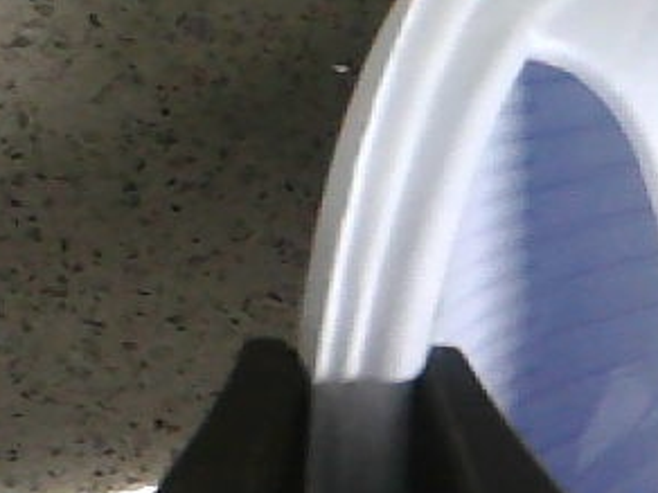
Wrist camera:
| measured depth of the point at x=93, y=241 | 21 cm. |
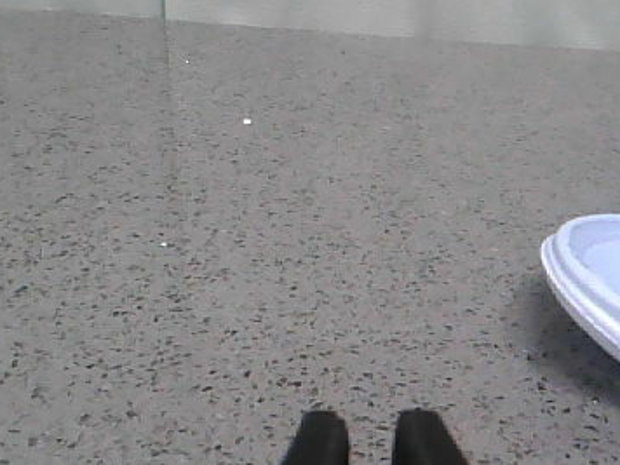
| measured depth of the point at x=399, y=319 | 28 cm. |
